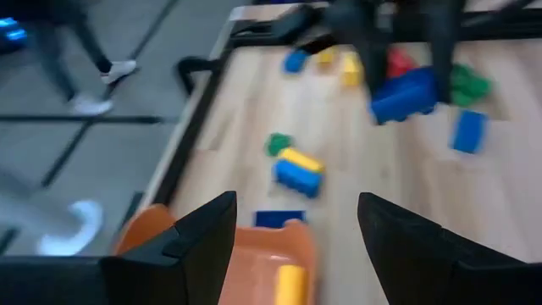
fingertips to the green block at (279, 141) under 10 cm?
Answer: no
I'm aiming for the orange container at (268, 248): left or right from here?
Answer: left
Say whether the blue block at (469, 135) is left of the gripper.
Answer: no
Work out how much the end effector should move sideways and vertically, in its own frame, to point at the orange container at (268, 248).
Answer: 0.017 m to the left, 0.164 m down
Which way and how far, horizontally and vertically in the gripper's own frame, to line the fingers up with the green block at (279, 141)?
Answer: 0.002 m to the left, 0.067 m down
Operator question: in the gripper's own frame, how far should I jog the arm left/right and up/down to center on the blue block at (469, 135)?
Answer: 0.264 m to the right, 0.049 m down
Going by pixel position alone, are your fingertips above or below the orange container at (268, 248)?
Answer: above
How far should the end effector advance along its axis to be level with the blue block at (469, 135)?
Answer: roughly 0.273 m
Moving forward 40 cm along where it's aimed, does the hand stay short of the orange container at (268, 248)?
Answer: no
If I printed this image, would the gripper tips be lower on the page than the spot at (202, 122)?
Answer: yes
